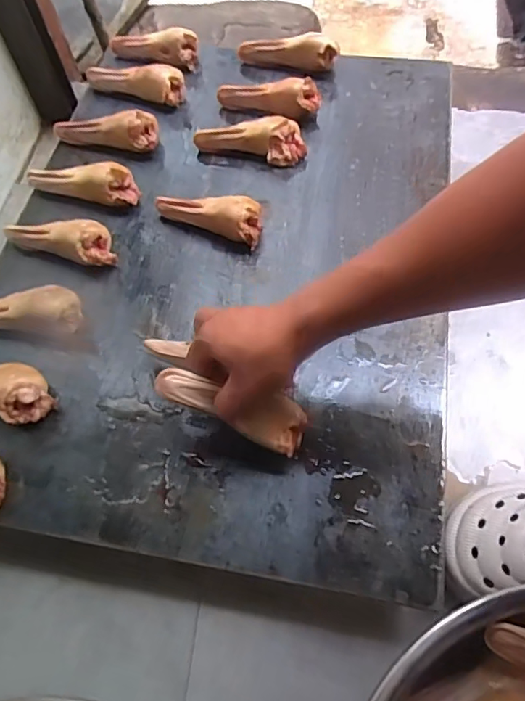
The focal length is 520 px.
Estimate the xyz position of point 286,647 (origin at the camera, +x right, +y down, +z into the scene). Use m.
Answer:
(0.021, 0.258, 0.455)

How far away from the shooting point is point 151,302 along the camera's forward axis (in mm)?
562

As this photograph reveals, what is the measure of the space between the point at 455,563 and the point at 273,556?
0.153 m

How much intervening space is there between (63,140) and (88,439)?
411 millimetres

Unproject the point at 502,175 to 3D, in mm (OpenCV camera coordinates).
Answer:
(135, -98, 294)

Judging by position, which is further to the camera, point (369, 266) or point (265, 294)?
point (265, 294)

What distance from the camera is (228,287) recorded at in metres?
0.572

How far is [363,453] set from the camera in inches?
18.62

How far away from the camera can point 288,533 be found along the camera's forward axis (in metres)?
0.441

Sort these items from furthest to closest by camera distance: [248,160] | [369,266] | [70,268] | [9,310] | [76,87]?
[76,87] > [248,160] > [70,268] > [9,310] > [369,266]

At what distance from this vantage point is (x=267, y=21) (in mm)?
1048

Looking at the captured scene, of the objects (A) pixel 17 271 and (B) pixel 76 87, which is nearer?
(A) pixel 17 271

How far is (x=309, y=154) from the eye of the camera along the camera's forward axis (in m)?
0.651

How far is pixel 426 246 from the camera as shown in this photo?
0.327 metres

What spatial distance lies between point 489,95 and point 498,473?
81.4cm

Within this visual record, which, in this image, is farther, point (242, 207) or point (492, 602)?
point (242, 207)

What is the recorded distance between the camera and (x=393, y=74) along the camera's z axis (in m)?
0.729

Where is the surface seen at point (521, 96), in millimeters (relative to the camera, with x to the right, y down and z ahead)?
(500, -492, 1016)

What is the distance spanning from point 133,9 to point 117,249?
2.338ft

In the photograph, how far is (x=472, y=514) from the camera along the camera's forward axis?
45.3 centimetres

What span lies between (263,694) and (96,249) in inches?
17.80

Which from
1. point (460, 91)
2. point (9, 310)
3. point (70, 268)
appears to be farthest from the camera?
point (460, 91)

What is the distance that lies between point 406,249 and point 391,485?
0.221 meters
